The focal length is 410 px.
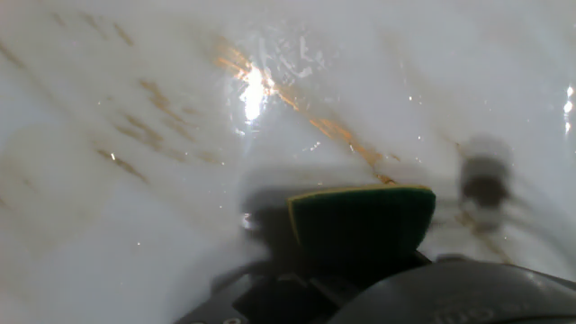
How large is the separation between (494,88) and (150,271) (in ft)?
0.653

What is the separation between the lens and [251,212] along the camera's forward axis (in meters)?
0.208

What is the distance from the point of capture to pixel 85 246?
204mm

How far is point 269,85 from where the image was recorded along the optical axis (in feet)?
0.674

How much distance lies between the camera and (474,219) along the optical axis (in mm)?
214

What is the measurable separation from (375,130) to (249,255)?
3.57 inches

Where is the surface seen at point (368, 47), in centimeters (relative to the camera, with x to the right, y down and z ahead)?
(3.8, -5.9, 20.7)

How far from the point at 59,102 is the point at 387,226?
16.6 cm

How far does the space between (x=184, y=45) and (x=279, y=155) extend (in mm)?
72

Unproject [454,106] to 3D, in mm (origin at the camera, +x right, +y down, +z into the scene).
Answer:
(83, -29, 211)

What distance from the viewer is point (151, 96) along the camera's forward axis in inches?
7.97

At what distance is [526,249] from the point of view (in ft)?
0.709

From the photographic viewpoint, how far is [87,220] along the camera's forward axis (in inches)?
8.00

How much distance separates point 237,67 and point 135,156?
6.7cm

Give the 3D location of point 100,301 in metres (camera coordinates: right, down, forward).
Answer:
(-0.097, 0.069, 0.205)

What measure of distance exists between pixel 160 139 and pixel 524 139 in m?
0.187

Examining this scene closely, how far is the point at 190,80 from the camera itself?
0.203m

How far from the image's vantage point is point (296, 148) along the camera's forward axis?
0.208 m
